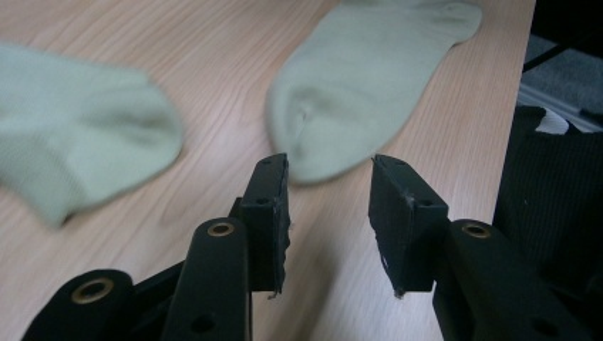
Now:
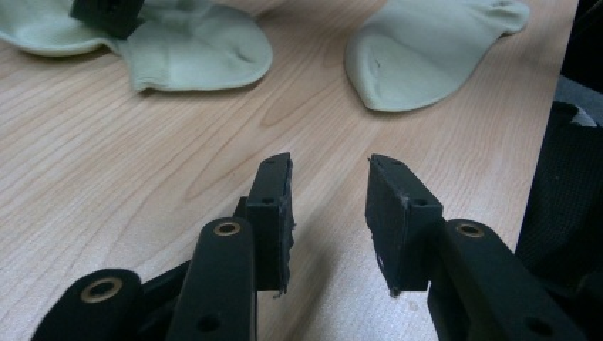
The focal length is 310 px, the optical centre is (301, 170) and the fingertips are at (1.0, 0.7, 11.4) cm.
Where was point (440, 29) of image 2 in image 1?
[379, 51]
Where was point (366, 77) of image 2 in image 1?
[286, 139]
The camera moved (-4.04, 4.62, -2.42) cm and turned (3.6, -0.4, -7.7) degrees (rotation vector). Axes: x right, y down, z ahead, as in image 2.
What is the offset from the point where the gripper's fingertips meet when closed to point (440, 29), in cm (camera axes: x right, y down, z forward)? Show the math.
In image 1: (379, 51)
Lens distortion: small
With the camera's turn undone = (379, 51) rotated by (-3.6, 0.4, 7.7) degrees = (393, 84)
Shift in y = 84 − 29 = 55 px
Pixels from centre = 84 − 170 = -86 px
Depth = (focal length × move down − pixels from centre × move ahead) / shift = (310 × 4.62 − (-86) × (-2.42)) / 55 = (1432.2 − 208.12) / 55 = 1224.08 / 55 = 22.3 cm
Right of the camera ≈ 10.0 cm
Down from the camera ≈ -10.3 cm
Offset = (right, down, depth) − fingertips = (10.0, -10.3, 22.3) − (1.0, 0.7, 11.4) = (9.0, -11.0, 10.9) cm
Between the fingers? no
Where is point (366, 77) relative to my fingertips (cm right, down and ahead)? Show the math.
In image 1: (286, 139)
Lens distortion: small
With the camera's turn undone = (286, 139) rotated by (-3.6, 0.4, 7.7) degrees = (291, 157)
Shift in y = 157 − 77 = 80 px
Pixels from centre = 157 − 170 = -13 px
Depth = (focal length × move down − pixels from centre × move ahead) / shift = (310 × 4.62 − (-13) × (-2.42)) / 80 = (1432.2 − 31.46) / 80 = 1400.74 / 80 = 17.5 cm
Right of the camera = (x − centre x) × depth / focal length = (366 − 301) × 17.5 / 310 = 3.7 cm
Down from the camera = (y − centre y) × depth / focal length = (77 − 170) × 17.5 / 310 = -5.2 cm
Offset = (right, down, depth) − fingertips = (3.7, -5.2, 17.5) − (1.0, 0.7, 11.4) = (2.7, -5.9, 6.1) cm
Between the fingers? no
